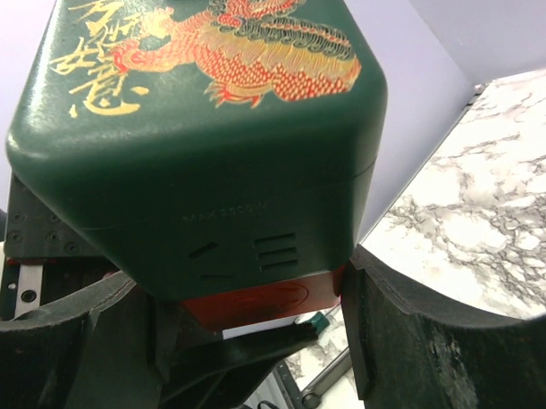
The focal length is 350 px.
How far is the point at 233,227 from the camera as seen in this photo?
71 mm

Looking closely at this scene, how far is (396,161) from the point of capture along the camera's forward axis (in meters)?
0.760

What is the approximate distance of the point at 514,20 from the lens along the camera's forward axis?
1.970ft

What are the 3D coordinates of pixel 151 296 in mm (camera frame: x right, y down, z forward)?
(-36, 27, 103)

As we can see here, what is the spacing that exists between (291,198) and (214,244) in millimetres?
21

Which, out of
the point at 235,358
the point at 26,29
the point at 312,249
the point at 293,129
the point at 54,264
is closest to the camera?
the point at 293,129

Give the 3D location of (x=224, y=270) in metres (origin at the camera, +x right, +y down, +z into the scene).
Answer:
(-0.012, 0.016, 0.086)

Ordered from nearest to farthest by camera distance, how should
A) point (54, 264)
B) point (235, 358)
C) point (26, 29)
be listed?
1. point (235, 358)
2. point (54, 264)
3. point (26, 29)

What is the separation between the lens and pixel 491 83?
28.15 inches

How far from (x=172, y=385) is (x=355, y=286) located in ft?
0.242

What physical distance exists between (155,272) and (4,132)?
638mm

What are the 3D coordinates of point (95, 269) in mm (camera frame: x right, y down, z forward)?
(-92, 33, 181)

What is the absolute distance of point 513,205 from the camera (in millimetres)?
476

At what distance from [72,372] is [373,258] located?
0.088m

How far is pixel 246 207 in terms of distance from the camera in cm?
6.6

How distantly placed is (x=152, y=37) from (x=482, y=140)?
0.686 metres

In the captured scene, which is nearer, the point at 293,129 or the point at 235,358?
the point at 293,129

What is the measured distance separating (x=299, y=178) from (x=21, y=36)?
682mm

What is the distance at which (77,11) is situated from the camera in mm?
72

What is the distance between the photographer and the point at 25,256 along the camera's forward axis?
0.519 ft

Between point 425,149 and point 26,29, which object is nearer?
point 26,29

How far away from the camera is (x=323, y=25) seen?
6.2cm

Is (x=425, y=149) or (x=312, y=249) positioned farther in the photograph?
(x=425, y=149)
